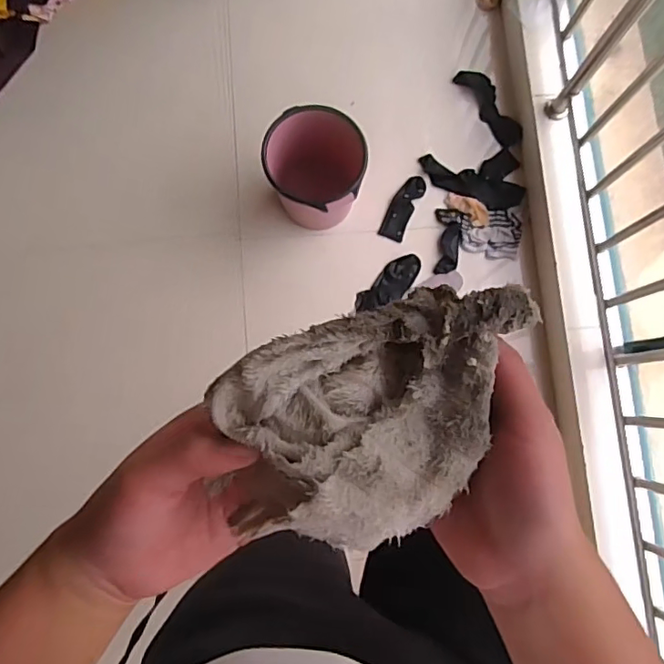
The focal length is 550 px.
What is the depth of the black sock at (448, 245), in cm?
141.1
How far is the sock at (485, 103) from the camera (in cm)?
143.6
